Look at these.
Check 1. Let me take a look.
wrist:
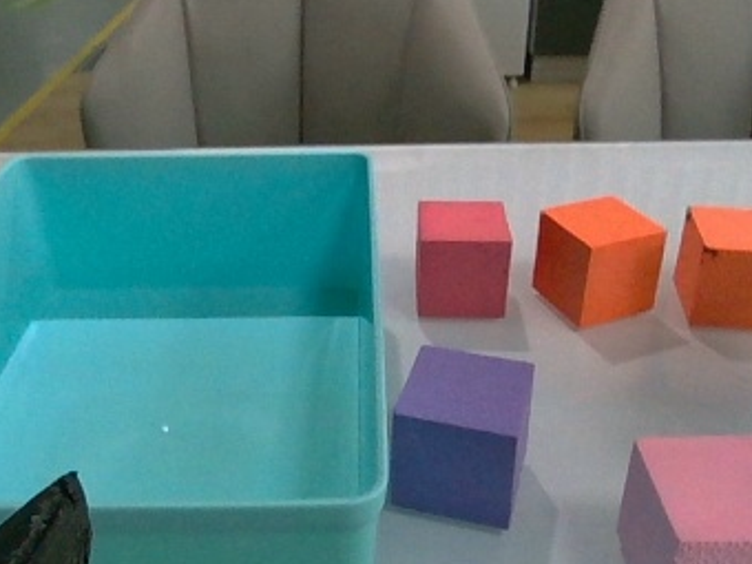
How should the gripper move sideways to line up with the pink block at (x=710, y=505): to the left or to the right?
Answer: right
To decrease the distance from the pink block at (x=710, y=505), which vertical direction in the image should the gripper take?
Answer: down
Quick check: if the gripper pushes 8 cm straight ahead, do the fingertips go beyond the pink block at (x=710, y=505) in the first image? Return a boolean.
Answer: false
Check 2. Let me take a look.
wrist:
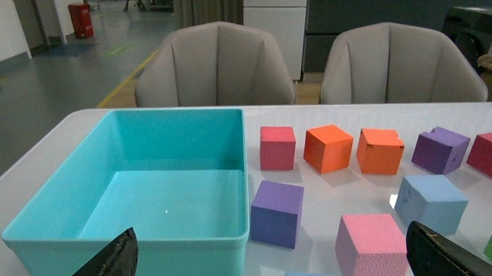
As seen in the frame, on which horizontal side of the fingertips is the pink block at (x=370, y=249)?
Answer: right
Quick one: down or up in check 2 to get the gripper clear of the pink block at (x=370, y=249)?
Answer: up
